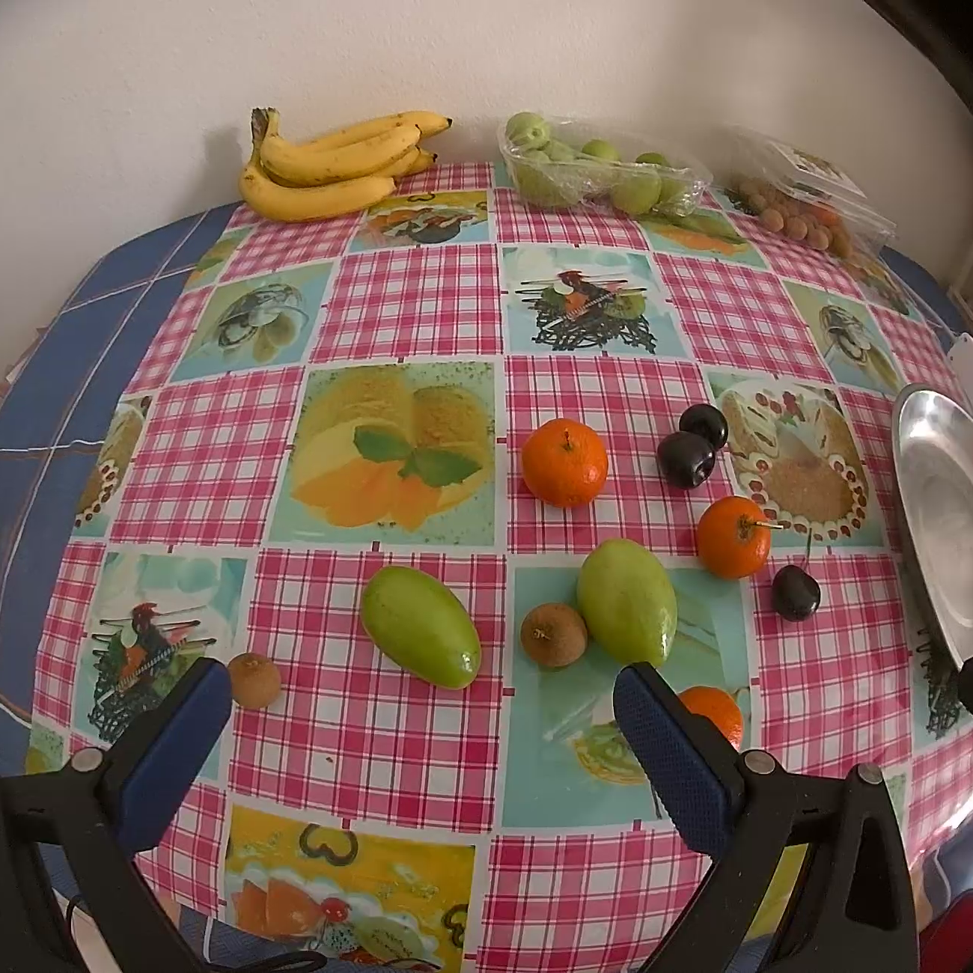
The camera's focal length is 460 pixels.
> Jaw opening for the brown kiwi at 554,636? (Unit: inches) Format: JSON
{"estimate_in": 1.0}
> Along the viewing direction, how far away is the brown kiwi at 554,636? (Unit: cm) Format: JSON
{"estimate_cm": 16.3}
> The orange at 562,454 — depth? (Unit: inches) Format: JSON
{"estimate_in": 7.2}
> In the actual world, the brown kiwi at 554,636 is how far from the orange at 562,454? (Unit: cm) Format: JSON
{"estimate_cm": 7.4}
